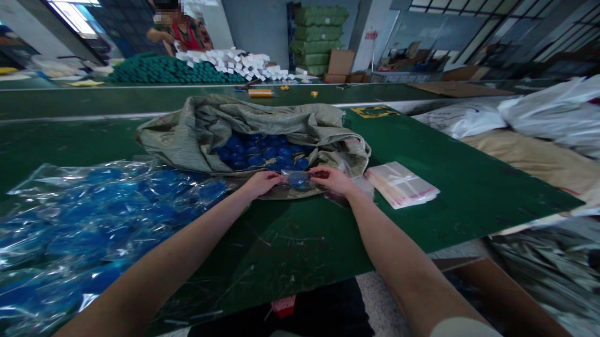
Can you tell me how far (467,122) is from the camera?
82.2cm

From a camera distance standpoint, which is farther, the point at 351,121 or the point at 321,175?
the point at 351,121

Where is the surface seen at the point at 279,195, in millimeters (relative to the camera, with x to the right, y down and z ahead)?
(-68, 91, 394)

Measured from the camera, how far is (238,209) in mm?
315

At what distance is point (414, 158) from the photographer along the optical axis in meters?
0.565

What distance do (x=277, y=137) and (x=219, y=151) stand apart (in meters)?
0.225

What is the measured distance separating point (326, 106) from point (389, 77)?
1731 mm

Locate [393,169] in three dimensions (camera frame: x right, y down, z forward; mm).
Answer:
(270, -3, 441)

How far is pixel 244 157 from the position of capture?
0.489 metres

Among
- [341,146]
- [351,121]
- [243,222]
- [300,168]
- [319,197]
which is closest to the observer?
[243,222]

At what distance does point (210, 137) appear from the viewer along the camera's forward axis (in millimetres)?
438

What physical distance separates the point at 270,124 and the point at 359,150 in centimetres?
33.1

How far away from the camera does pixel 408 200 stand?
367mm

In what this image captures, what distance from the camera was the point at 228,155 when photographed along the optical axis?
0.456 m

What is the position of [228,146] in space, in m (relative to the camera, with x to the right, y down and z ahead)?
(-0.261, -0.109, 0.502)

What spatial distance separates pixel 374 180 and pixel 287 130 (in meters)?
0.384

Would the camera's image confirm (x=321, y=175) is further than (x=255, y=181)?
Yes

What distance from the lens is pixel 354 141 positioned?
441 mm

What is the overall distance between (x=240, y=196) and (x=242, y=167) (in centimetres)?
18.3

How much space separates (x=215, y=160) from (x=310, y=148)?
0.305 m

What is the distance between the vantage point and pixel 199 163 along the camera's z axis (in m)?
0.384

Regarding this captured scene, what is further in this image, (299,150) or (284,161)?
(299,150)

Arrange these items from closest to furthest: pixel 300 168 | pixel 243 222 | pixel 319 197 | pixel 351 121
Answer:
pixel 243 222 → pixel 319 197 → pixel 300 168 → pixel 351 121
